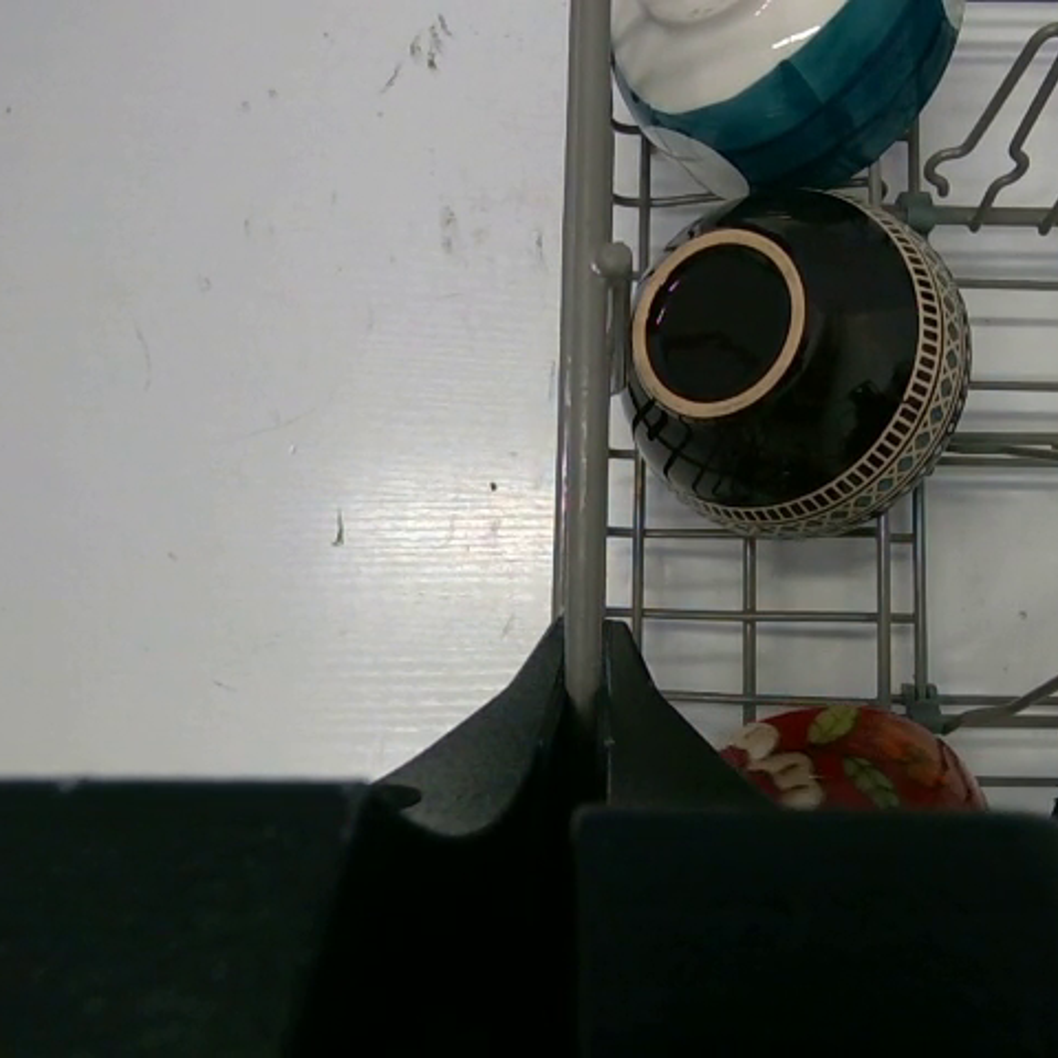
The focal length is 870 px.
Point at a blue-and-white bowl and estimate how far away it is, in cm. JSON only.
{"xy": [768, 93], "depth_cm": 23.8}
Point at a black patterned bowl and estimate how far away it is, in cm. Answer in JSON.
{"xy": [801, 373], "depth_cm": 22.6}
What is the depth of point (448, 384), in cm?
35.2
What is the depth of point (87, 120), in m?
0.367
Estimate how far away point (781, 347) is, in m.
0.223
